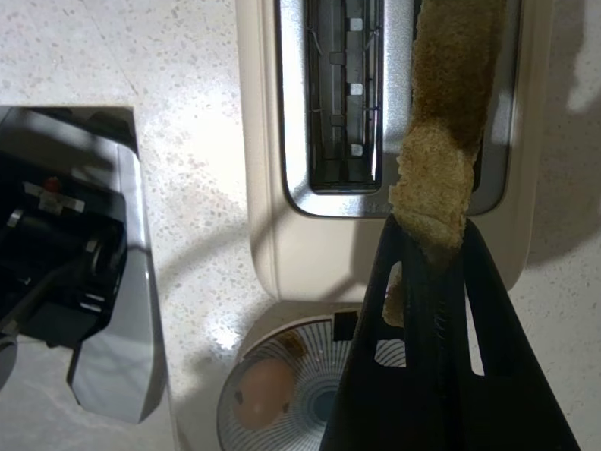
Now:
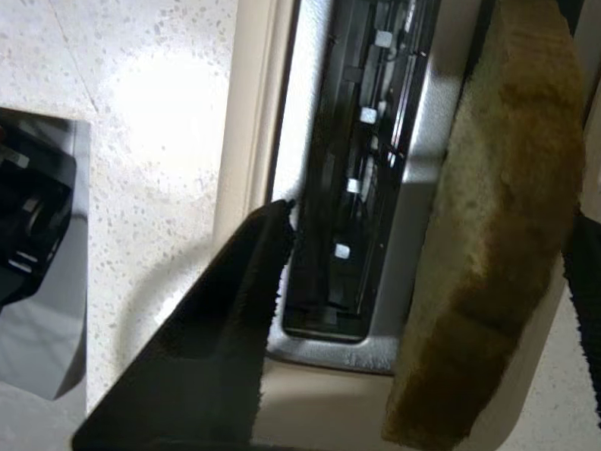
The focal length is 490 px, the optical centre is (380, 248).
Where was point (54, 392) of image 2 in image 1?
[138, 416]
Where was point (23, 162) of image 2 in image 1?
[80, 206]
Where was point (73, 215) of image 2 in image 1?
[130, 247]
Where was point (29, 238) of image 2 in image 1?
[95, 279]
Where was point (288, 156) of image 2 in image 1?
[289, 30]
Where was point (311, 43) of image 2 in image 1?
out of view
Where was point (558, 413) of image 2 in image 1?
out of view
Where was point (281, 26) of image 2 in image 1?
out of view
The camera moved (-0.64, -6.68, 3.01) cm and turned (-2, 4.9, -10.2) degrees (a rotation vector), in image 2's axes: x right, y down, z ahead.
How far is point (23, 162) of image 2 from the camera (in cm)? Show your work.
Match in image 1: (80, 206)
Lens distortion: small
With the camera's turn undone = (80, 206) rotated by (2, -4.9, 10.2) degrees = (32, 126)
Shift in y = 126 - 162 = -36 px
Pixels from centre = 126 - 248 = -122 px
Depth = (focal length · move down - pixels from centre · move ahead) / shift = (490 · (-6.68) - (-122) · 3.01) / (-36) = (-3273.2 - (-367.22)) / (-36) = -2905.98 / (-36) = 80.7 cm
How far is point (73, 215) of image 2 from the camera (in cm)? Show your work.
Match in image 1: (130, 247)
Lens distortion: small
With the camera's turn undone = (130, 247) rotated by (2, -4.9, 10.2) degrees = (80, 179)
Shift in y = 179 - 215 = -36 px
Pixels from centre = 179 - 248 = -69 px
Depth = (focal length · move down - pixels from centre · move ahead) / shift = (490 · (-6.68) - (-69) · 3.01) / (-36) = (-3273.2 - (-207.69)) / (-36) = -3065.51 / (-36) = 85.2 cm
